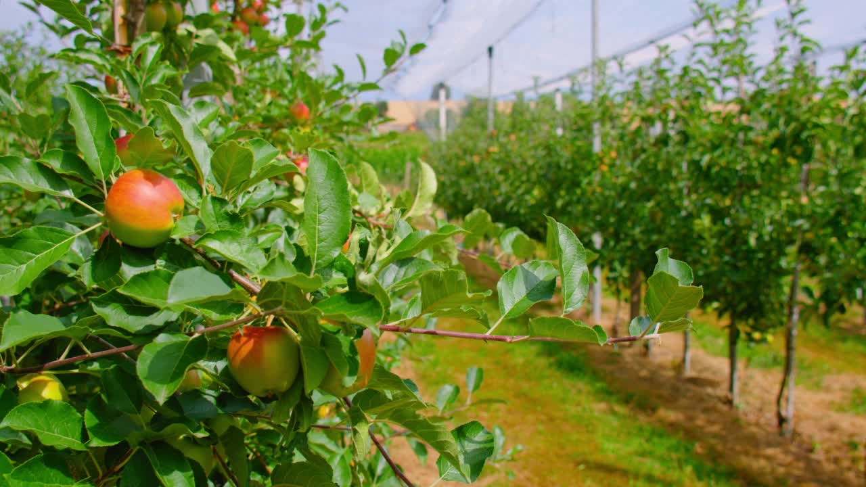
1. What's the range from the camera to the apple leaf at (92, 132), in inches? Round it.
Depth: 27 in.
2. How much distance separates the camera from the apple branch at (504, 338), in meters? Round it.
0.64 m or so.
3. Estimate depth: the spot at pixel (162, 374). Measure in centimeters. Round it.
58 cm.
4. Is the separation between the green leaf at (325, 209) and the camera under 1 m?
Yes.
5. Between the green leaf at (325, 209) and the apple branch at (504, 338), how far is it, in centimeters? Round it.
About 20 cm apart.
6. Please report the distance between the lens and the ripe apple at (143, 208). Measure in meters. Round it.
The depth is 0.65 m.
